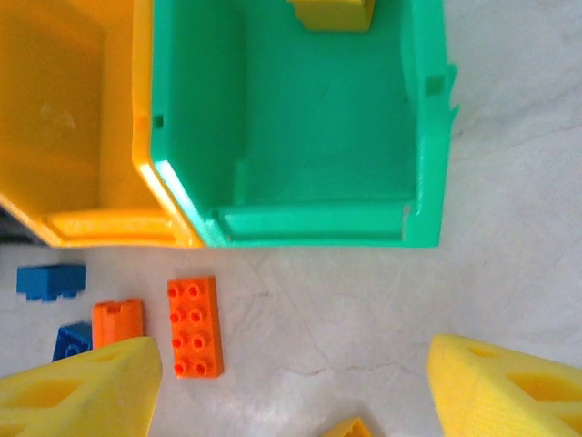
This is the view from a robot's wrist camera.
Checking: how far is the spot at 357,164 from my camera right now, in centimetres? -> 20.3
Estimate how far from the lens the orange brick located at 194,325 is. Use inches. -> 9.0
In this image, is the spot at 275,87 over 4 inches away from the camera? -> yes
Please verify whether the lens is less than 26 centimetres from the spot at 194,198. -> yes
